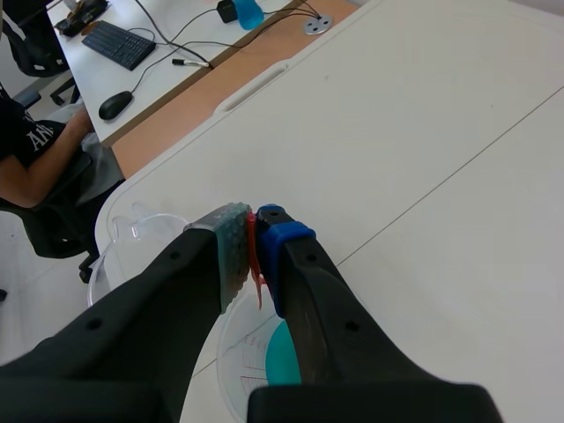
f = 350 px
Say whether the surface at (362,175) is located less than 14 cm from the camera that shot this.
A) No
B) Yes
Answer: A)
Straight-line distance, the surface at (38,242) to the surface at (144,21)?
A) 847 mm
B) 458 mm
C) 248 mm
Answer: A)
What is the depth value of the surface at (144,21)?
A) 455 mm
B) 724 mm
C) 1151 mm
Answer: C)
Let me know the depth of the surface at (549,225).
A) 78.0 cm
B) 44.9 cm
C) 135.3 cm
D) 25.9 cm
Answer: D)
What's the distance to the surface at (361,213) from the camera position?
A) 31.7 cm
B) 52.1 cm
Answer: A)
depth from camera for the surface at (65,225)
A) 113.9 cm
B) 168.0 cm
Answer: A)
